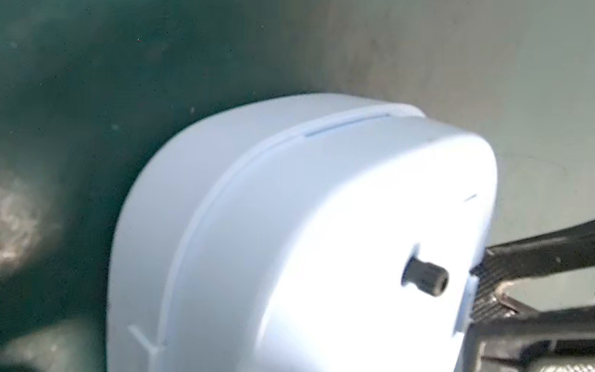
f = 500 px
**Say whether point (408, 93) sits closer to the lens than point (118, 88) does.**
No

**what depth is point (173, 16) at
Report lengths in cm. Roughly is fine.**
About 9 centimetres

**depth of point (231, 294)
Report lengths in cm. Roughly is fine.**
About 8 centimetres

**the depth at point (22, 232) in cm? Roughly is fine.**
About 8 centimetres

